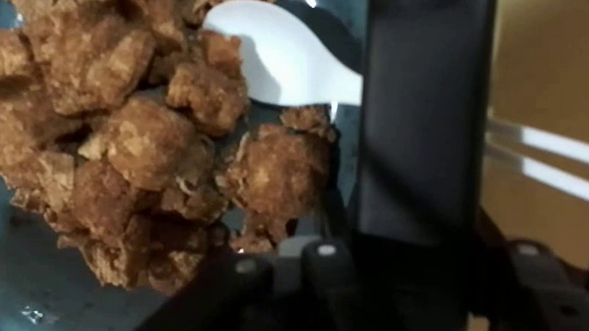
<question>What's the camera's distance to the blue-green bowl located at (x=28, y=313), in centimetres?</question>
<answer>21.9 centimetres</answer>
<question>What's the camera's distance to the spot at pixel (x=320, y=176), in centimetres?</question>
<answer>18.5 centimetres</answer>
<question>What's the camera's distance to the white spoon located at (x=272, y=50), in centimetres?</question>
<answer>18.2 centimetres</answer>
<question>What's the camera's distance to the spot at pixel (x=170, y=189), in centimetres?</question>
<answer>18.7 centimetres</answer>
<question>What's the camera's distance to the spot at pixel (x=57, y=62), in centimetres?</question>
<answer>18.1 centimetres</answer>
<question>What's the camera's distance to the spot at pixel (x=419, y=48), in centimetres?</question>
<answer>13.1 centimetres</answer>
